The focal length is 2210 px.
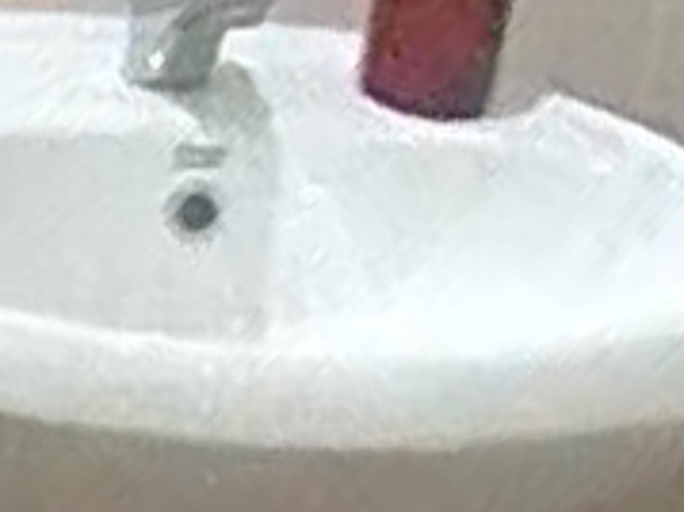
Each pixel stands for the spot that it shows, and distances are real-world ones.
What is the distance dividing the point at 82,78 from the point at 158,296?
129 mm

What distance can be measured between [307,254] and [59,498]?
18.7 cm

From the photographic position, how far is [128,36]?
111.3 cm

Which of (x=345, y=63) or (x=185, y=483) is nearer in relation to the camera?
(x=185, y=483)

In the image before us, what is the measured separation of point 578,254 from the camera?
1.112 meters

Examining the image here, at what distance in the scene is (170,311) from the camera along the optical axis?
107.0 centimetres

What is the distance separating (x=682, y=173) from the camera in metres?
1.135

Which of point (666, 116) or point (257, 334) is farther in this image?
point (666, 116)

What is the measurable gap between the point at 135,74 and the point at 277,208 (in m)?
0.103

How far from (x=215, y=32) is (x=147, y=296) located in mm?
133

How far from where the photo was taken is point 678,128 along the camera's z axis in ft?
3.792

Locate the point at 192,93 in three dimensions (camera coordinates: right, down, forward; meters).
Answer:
(-0.073, -0.080, 1.087)

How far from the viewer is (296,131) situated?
112.5 centimetres

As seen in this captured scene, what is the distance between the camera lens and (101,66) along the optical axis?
1.120 metres

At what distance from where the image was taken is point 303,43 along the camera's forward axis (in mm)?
1173

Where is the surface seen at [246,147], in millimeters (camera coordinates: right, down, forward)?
(-46, -53, 1072)

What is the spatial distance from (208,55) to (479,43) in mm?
149

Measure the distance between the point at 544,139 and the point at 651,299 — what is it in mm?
128

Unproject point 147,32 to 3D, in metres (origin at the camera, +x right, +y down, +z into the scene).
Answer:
(-0.097, -0.112, 1.105)

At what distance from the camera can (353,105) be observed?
116.0 centimetres
